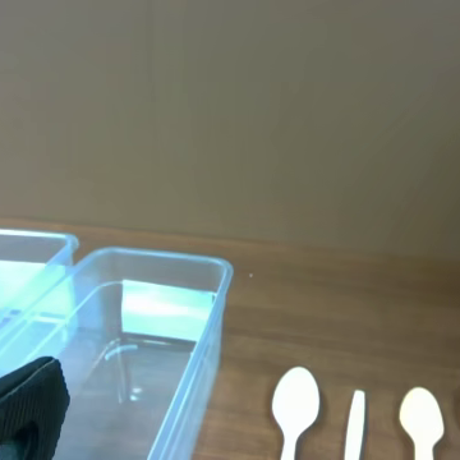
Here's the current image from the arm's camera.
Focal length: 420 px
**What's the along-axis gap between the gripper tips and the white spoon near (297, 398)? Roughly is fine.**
18 centimetres

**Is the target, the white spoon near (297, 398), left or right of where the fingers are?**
right

